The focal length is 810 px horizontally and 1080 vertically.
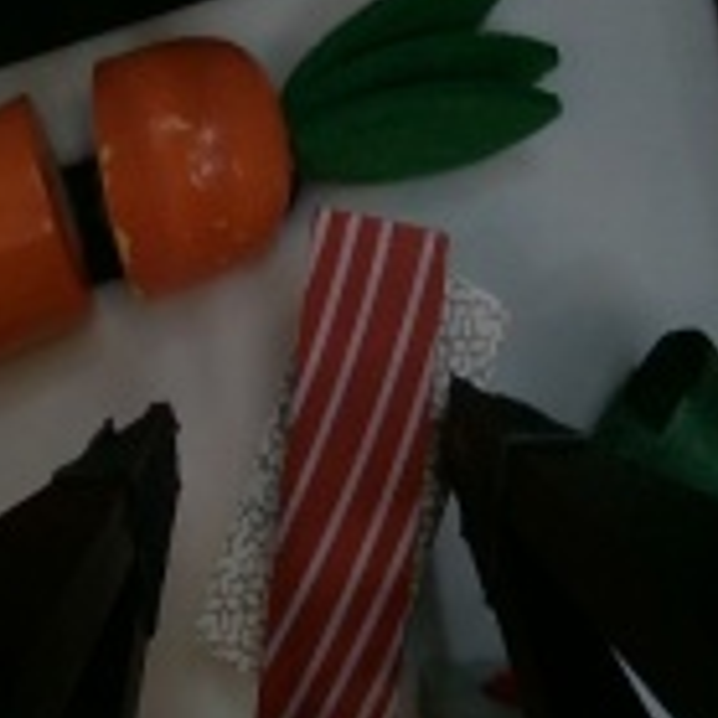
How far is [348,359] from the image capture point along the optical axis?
0.486ft

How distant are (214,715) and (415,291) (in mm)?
82

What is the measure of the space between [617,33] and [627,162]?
2.2cm

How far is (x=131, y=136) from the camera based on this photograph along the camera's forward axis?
0.152 m

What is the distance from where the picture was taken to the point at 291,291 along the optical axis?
0.593ft

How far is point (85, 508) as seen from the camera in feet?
0.330

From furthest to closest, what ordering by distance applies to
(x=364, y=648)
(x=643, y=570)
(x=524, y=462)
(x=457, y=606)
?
(x=457, y=606) → (x=364, y=648) → (x=524, y=462) → (x=643, y=570)

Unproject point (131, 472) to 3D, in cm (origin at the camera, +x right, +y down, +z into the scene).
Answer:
(-3.2, 1.2, 11.3)

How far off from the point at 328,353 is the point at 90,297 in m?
0.057

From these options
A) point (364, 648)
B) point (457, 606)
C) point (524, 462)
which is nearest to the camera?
point (524, 462)

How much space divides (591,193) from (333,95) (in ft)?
0.203

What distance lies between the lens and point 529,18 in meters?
0.187

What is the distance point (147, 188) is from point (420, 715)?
9.7 cm

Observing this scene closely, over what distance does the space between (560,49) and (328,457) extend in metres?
0.092

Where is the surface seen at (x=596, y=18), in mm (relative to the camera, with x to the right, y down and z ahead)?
(53, -58, 187)

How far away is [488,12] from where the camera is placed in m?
0.171

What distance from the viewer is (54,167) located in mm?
169

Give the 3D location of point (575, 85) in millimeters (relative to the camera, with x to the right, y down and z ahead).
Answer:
(48, -46, 186)

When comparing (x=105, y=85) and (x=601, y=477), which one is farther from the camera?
(x=105, y=85)

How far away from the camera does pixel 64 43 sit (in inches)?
7.21

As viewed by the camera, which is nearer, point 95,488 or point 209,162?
point 95,488

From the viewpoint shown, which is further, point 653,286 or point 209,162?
point 653,286

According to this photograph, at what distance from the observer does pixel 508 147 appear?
0.176m
